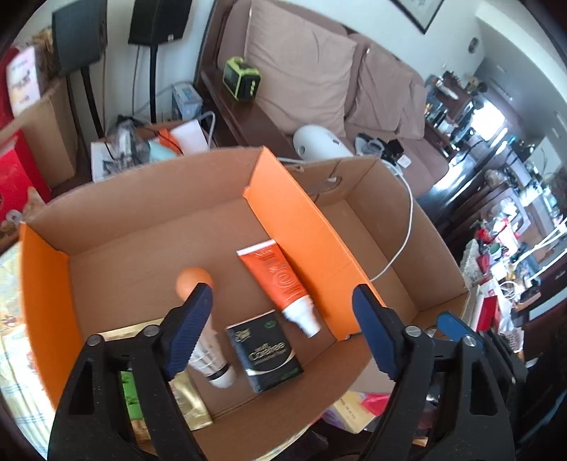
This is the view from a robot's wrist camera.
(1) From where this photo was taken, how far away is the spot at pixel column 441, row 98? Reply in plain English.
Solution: The spot at pixel column 441, row 98 sits 1710 mm from the camera.
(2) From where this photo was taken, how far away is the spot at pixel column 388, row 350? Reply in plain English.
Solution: The spot at pixel column 388, row 350 sits 67 mm from the camera.
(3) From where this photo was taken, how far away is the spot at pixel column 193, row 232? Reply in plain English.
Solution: The spot at pixel column 193, row 232 sits 260 mm from the camera.
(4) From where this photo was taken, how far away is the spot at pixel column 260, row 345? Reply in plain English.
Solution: The spot at pixel column 260, row 345 sits 187 mm from the camera.
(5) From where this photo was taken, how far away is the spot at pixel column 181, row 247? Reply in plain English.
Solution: The spot at pixel column 181, row 247 sits 244 mm from the camera.
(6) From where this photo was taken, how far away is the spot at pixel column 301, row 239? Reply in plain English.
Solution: The spot at pixel column 301, row 239 sits 244 mm from the camera.
